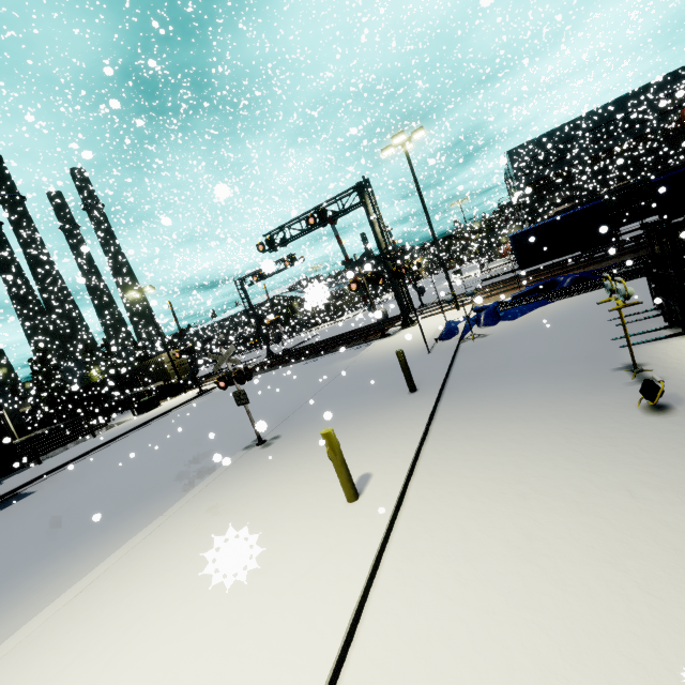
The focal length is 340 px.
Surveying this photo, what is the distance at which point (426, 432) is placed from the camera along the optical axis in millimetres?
6711

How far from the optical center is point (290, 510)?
5566 mm

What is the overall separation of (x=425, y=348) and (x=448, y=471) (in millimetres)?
8486

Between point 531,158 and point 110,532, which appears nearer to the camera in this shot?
point 110,532

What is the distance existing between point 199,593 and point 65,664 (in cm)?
161

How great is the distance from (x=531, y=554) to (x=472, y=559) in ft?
1.89

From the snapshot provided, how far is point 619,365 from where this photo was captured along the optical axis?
661cm

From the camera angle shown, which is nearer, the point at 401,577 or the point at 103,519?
the point at 401,577

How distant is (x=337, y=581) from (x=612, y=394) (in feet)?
17.2

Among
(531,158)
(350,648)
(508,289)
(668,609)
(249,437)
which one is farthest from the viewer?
(531,158)

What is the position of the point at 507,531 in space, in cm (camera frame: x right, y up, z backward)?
(183, -209, -379)

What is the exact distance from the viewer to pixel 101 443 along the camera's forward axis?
20125 mm

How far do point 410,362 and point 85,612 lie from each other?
1000 centimetres

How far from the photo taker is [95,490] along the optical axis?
39.1 feet

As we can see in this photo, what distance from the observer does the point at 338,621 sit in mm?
3314

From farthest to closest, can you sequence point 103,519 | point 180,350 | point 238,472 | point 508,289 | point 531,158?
point 531,158, point 180,350, point 508,289, point 103,519, point 238,472

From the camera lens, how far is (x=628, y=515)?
345 centimetres

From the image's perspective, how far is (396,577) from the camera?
12.3ft

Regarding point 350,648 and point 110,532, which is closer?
point 350,648

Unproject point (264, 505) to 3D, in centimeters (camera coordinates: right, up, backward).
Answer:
(-136, -287, -602)

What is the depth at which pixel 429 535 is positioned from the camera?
4.15 m

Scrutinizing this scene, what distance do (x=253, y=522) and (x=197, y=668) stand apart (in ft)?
7.39

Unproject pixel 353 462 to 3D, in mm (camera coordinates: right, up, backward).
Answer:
(209, -2234, -6355)
